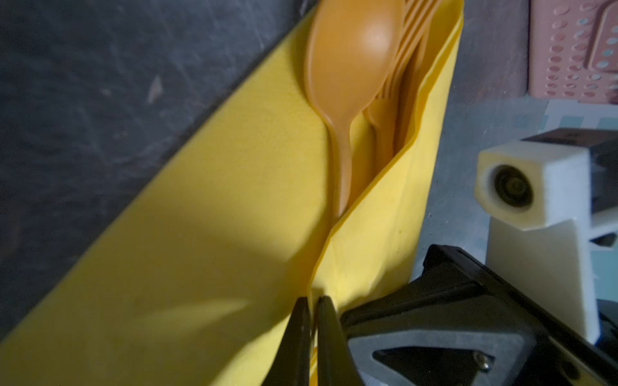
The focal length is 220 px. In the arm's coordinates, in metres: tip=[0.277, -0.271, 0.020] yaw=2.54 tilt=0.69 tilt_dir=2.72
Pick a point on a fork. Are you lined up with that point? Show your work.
Fork: pixel (386, 114)
Spot straight below the gripper: (304, 303)
Offset right in the image ~ 0.041 m
Offset up in the image ~ 0.075 m
Image right, in the arm's axes = (cos(yaw), sin(yaw)) = (cos(2.54), sin(2.54)) = (-0.824, 0.566)
Image up, in the arm's axes = (-sin(yaw), cos(yaw)) = (-0.566, -0.824)
Move = offset right * image right + offset up * image up = 0.041 * (-0.824, 0.566) + 0.075 * (-0.566, -0.824) = (-0.076, -0.039) m
Target = tip + move = (0.277, -0.271) + (-0.076, -0.039) = (0.201, -0.310) m
Length of the move = sqrt((-0.076)**2 + (-0.039)**2) = 0.085 m
Lined up (within 0.02 m)? 0.085 >= 0.02, so no
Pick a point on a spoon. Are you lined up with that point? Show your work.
Spoon: pixel (351, 56)
Spot straight below the gripper: (304, 303)
Offset right in the image ~ 0.016 m
Offset up in the image ~ 0.093 m
Image right, in the arm's axes = (cos(yaw), sin(yaw)) = (cos(2.54), sin(2.54)) = (-0.824, 0.566)
Image up, in the arm's axes = (-sin(yaw), cos(yaw)) = (-0.566, -0.824)
Move = offset right * image right + offset up * image up = 0.016 * (-0.824, 0.566) + 0.093 * (-0.566, -0.824) = (-0.066, -0.068) m
Target = tip + move = (0.277, -0.271) + (-0.066, -0.068) = (0.211, -0.339) m
Length of the move = sqrt((-0.066)**2 + (-0.068)**2) = 0.095 m
Lined up (within 0.02 m)? 0.095 >= 0.02, so no
